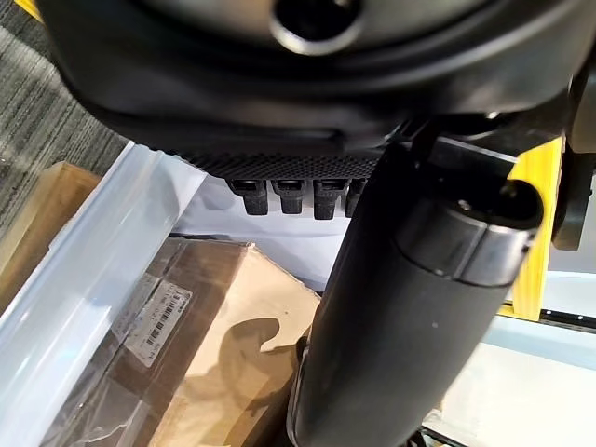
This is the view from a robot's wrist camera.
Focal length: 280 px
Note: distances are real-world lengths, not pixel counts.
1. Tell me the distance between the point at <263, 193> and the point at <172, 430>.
around 15.3 centimetres
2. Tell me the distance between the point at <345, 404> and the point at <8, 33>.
around 77.8 centimetres
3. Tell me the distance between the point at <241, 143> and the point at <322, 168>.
around 3.6 centimetres
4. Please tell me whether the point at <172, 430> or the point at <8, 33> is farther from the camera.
the point at <8, 33>
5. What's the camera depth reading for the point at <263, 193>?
around 15.3 centimetres
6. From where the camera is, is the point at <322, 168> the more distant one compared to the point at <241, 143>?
yep
